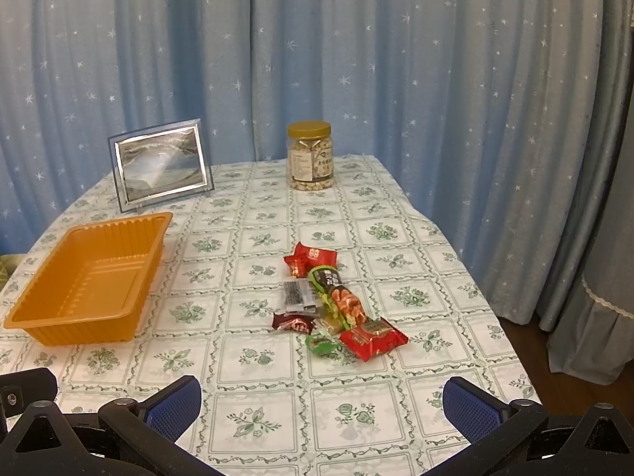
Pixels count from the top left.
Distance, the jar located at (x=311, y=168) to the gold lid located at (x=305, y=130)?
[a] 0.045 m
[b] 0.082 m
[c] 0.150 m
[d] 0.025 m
b
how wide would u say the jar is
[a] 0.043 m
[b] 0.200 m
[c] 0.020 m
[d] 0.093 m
d
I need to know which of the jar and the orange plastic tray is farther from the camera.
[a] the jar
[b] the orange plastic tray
a
